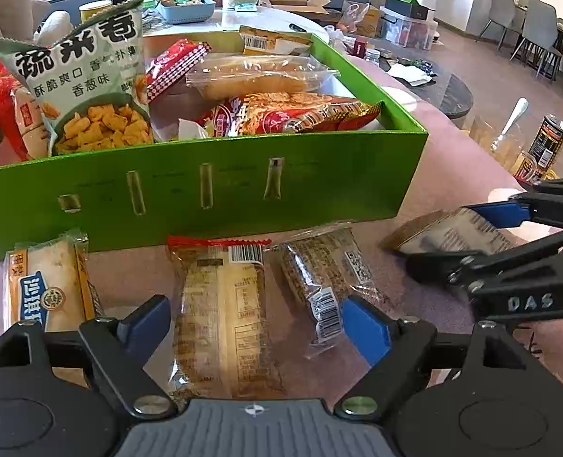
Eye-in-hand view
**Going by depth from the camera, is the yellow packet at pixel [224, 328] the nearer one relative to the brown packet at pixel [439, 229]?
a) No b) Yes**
b) Yes

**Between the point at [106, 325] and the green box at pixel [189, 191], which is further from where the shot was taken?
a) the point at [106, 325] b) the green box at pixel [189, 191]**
b) the green box at pixel [189, 191]

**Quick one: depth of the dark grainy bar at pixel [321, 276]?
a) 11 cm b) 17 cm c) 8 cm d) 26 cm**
b) 17 cm

